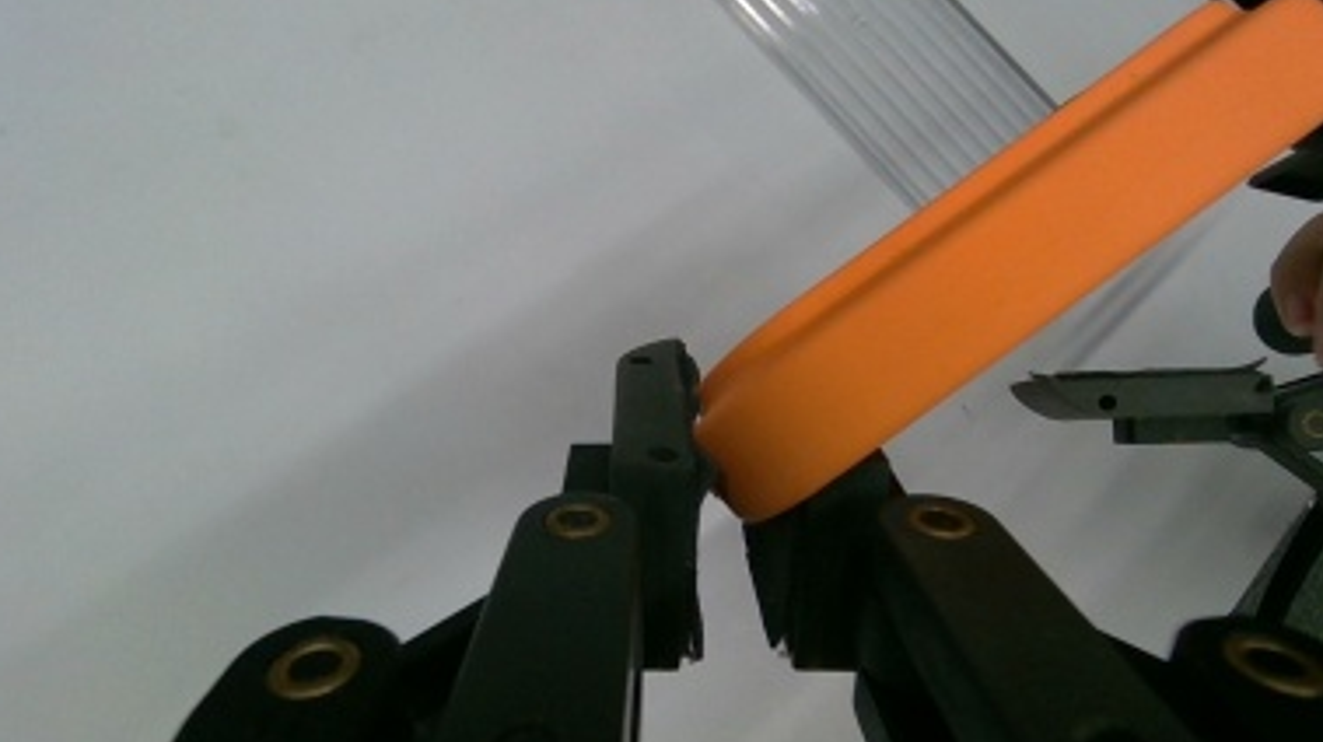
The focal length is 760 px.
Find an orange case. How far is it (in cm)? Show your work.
Pixel: (1244, 78)
Endpoints: (972, 175), (1067, 305)
Size in the image = √((1067 − 972)² + (305 − 175)²) = 161 px
Actual size ≈ 1.9 cm
Distance from the camera = focal length × actual size ÷ size in the image = 760 × 1.9 ÷ 161 = 9.0 cm
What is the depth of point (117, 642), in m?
0.20
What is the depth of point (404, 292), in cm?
25.0
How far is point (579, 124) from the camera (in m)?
0.28
